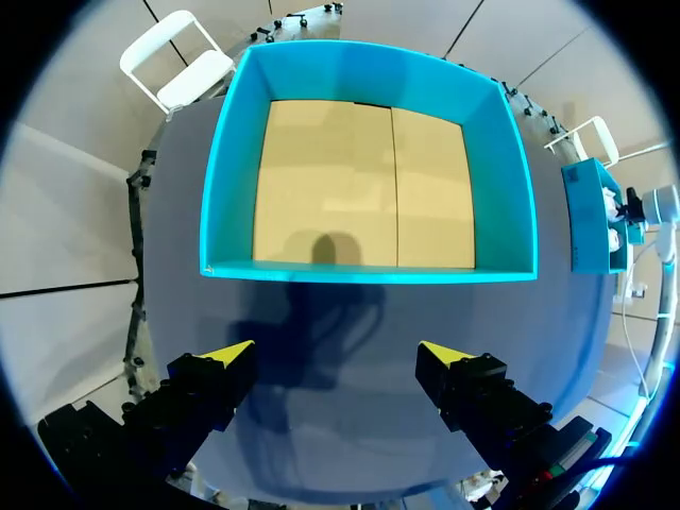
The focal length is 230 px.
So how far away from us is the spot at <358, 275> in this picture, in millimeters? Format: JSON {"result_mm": 184}
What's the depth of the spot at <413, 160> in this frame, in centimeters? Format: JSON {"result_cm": 32.7}
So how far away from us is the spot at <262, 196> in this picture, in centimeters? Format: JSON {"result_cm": 31.3}
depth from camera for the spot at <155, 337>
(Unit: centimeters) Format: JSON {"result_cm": 30.5}
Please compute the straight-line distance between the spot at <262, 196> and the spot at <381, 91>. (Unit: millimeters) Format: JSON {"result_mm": 257}
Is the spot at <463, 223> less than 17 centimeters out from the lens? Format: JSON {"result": false}
